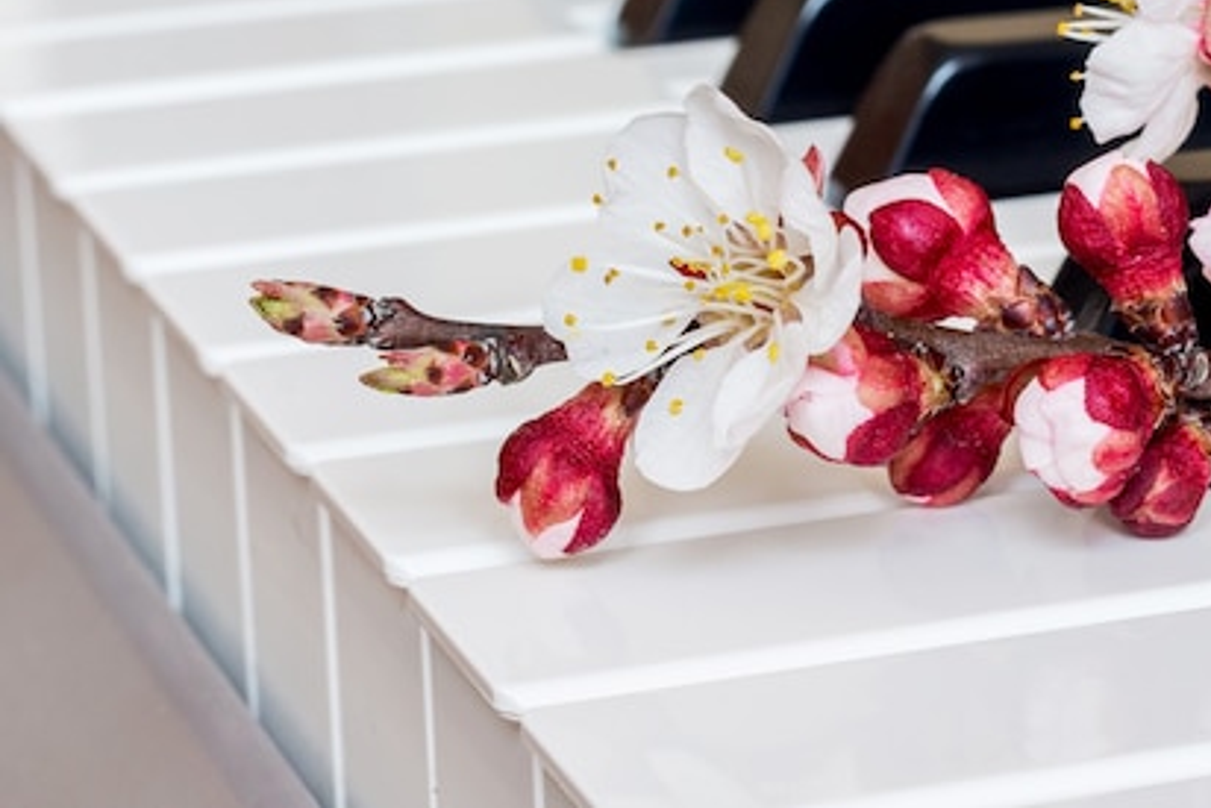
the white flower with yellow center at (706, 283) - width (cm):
2
